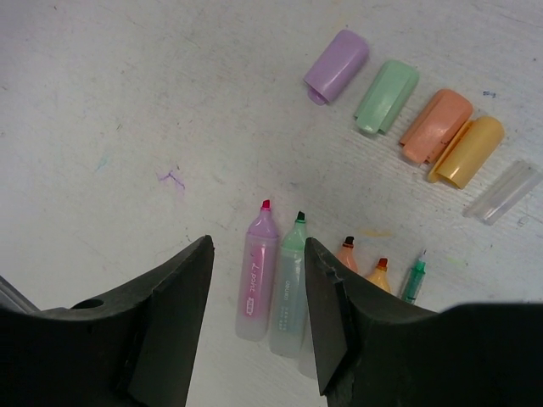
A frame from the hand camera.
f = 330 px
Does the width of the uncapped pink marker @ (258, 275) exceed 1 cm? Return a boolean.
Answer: true
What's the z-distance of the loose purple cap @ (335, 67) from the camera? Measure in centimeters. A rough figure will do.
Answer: about 20 cm
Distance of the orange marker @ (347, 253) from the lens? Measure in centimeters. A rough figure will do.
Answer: about 22 cm
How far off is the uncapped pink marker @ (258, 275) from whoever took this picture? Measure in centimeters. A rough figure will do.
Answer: about 23 cm
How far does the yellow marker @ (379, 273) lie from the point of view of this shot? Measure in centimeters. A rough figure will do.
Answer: about 21 cm
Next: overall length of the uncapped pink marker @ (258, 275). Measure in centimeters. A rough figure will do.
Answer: about 11 cm
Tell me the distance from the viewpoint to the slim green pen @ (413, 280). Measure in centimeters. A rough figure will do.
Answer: about 21 cm
